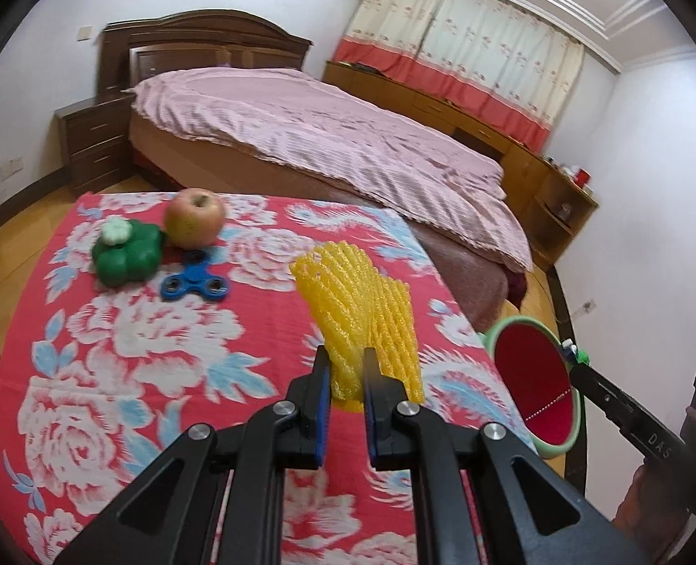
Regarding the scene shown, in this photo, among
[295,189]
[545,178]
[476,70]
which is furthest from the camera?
[476,70]

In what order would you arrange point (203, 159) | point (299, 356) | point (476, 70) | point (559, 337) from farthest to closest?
point (476, 70)
point (559, 337)
point (203, 159)
point (299, 356)

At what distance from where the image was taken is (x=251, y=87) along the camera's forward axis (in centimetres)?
130.9

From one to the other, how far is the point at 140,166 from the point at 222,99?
24.94 inches

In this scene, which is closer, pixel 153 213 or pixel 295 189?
pixel 153 213

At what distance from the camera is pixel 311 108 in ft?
4.260

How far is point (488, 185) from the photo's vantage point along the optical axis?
1145 mm

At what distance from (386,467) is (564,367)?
51.9 cm

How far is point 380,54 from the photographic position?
2.423 metres

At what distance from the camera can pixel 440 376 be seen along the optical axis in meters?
0.270

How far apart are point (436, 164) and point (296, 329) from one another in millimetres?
1050

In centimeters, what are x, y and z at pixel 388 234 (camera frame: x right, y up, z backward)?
(6.4, 7.7, -44.0)

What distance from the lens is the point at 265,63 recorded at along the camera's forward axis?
177.7 centimetres

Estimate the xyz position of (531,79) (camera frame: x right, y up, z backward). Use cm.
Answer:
(201.9, 224.6, -197.1)

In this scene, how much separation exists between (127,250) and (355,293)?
24.7 cm

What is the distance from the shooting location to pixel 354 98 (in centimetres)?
195.6

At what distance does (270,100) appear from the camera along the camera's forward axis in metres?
1.212

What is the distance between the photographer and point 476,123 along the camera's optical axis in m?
2.370

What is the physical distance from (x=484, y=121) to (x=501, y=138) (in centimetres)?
38.3

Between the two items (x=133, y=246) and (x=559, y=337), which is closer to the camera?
(x=133, y=246)

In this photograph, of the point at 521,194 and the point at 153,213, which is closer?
the point at 153,213

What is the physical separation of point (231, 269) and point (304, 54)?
2.962 metres

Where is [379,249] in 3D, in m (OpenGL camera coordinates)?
(0.046, 0.048, -0.402)
